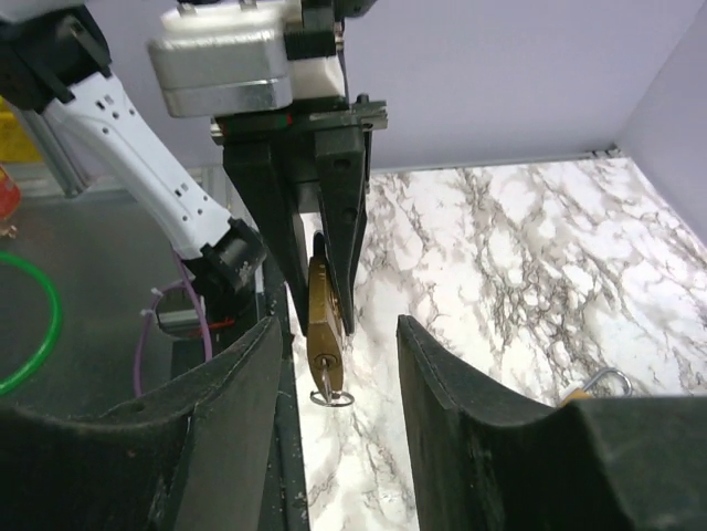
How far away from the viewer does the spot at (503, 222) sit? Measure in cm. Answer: About 73.8 cm
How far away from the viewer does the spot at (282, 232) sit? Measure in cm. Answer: About 21.7 cm
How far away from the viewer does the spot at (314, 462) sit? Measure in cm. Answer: About 50.0 cm
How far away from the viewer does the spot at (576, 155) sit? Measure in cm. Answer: About 88.0 cm
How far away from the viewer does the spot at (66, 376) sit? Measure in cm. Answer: About 53.7 cm
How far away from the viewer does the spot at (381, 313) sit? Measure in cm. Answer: About 62.1 cm
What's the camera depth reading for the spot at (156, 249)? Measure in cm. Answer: About 66.0 cm
